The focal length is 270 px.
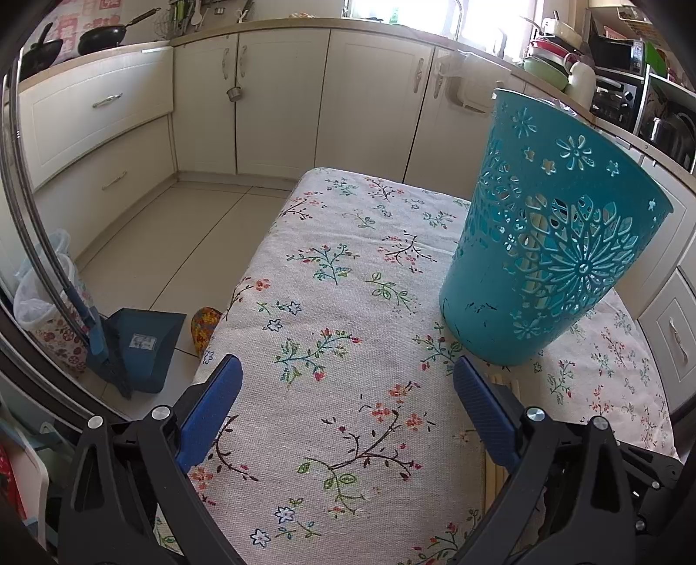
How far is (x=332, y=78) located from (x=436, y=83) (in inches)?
14.72

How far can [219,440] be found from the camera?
0.106 m

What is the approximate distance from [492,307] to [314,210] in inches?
7.36

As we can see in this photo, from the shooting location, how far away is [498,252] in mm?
127

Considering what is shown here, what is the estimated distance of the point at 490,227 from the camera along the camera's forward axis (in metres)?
0.129

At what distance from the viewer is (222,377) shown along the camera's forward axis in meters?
0.092

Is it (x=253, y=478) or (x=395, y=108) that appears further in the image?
(x=395, y=108)

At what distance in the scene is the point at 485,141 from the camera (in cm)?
82.7

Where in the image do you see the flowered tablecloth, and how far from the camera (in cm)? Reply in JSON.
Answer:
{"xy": [348, 304], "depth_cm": 18.5}

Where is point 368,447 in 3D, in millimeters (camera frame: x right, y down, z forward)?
(11, 85, 118)

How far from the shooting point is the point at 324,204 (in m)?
0.270

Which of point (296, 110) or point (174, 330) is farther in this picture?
point (296, 110)

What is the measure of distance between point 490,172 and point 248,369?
173mm

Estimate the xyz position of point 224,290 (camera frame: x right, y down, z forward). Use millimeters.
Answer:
(-358, 24, 727)

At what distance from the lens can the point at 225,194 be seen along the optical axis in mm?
1100

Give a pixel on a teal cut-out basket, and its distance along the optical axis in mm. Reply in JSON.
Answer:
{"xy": [544, 269], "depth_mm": 107}

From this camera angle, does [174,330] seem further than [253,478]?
Yes

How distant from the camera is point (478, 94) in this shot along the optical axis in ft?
2.076

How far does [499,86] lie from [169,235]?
129.8cm
